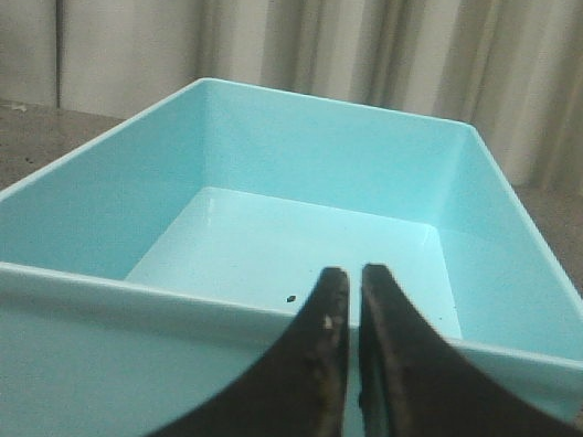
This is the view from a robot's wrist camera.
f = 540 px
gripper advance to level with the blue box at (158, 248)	0.249 metres
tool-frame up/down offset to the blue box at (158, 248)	down by 0.111 metres
